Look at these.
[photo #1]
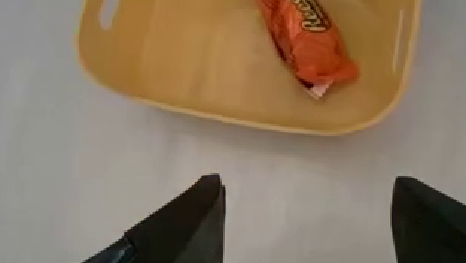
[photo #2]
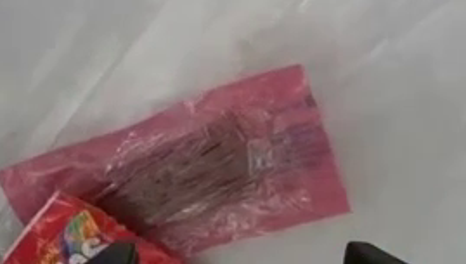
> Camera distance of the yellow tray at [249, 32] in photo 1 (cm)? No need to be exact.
Approximately 27 centimetres.
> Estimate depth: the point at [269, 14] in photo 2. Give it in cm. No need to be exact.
Approximately 19 centimetres.
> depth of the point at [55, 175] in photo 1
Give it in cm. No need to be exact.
Approximately 28 centimetres.
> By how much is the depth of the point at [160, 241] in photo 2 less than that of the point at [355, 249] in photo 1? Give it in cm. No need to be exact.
5 centimetres.
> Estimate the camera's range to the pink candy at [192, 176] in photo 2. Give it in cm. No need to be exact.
Approximately 19 centimetres.
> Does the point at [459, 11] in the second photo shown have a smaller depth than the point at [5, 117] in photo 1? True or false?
True.
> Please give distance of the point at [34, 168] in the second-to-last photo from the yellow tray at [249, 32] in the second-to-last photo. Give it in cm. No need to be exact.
Approximately 15 centimetres.
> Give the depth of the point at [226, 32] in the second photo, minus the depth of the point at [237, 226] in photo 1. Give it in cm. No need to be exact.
-7 centimetres.
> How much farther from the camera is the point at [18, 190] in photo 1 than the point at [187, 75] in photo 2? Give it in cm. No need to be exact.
9 centimetres.
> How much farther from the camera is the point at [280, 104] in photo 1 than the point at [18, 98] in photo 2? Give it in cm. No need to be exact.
6 centimetres.
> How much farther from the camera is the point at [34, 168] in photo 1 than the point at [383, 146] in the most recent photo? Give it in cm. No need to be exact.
9 centimetres.
